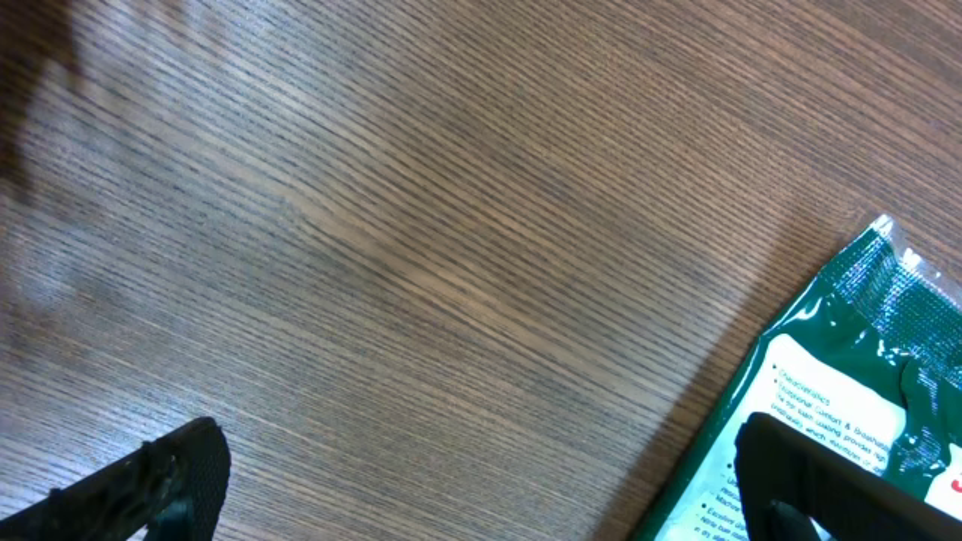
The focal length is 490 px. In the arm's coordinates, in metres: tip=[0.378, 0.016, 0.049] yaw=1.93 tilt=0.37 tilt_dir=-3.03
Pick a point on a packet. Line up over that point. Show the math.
Packet: pixel (850, 370)
Spot straight below the gripper: (462, 359)
Offset right in the image ≈ 0.135 m
Offset up in the image ≈ -0.007 m
Image right, in the arm's axes = (cos(yaw), sin(yaw)) = (cos(1.93), sin(1.93)) = (-0.352, 0.936)
Image up, in the arm's axes = (-sin(yaw), cos(yaw)) = (-0.936, -0.352)
Move = offset right × image right + offset up × image up = 0.135 × (-0.352, 0.936) + (-0.007) × (-0.936, -0.352) = (-0.041, 0.129) m
New position = tip + move = (0.378, 0.016) + (-0.041, 0.129) = (0.337, 0.145) m
Distance to move = √((-0.041)² + 0.129²) = 0.135 m
Lined up before the move (within 0.02 m)? 0.135 ≥ 0.02, so no
